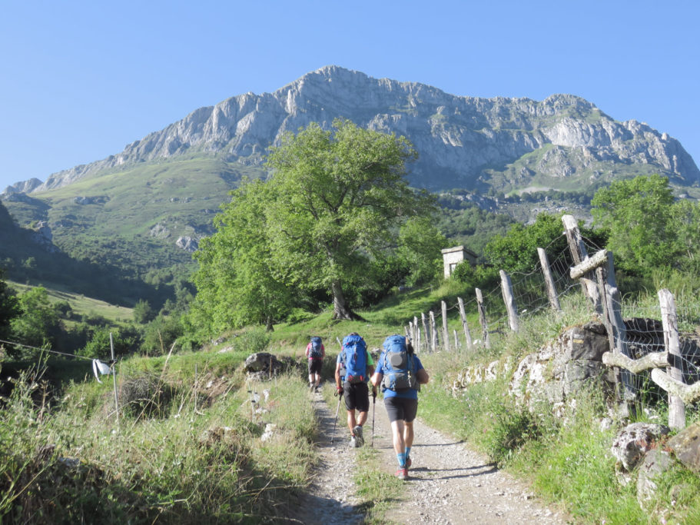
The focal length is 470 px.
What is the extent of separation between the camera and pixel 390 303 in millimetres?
35135

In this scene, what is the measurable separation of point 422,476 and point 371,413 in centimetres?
606

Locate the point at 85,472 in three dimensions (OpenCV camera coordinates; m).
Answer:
(-1.91, 1.52, 3.37)

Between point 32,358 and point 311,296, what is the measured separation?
1982cm

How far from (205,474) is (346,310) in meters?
25.6

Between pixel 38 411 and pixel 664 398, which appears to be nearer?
pixel 38 411

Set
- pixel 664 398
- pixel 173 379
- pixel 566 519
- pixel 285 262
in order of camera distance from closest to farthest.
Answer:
pixel 566 519, pixel 664 398, pixel 173 379, pixel 285 262

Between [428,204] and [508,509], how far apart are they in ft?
84.0

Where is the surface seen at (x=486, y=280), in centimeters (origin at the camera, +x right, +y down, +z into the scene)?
(940, 122, 3256)

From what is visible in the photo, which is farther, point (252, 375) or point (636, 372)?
point (252, 375)

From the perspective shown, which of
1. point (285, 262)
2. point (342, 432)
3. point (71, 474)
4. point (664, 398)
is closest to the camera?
point (71, 474)

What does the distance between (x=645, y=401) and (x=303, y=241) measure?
23.5 meters

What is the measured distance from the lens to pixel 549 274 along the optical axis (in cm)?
920

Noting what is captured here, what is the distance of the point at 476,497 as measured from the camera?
5257mm

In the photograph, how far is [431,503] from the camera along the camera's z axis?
515 cm

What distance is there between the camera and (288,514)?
15.7 feet

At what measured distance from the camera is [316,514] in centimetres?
504

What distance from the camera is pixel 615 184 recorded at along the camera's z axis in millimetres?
55899

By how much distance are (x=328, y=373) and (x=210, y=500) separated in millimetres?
14830

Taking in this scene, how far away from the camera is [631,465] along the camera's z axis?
13.1 feet

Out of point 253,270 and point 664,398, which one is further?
point 253,270

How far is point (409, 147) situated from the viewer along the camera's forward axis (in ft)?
98.1

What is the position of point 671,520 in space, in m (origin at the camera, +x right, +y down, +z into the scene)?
(2.22, 1.78, 3.27)
